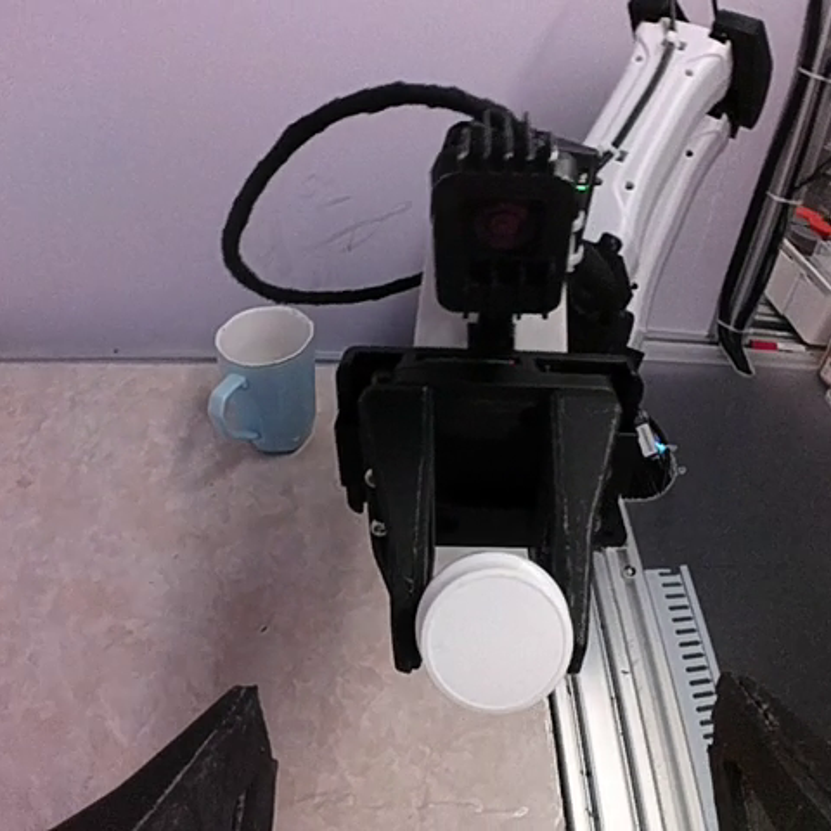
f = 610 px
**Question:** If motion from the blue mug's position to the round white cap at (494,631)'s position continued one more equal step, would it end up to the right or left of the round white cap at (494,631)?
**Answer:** right

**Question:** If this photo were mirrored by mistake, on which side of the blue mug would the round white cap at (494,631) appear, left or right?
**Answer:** left

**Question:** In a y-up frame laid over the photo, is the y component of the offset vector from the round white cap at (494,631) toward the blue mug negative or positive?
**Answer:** positive

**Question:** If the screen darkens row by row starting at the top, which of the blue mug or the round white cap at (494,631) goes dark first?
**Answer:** the blue mug

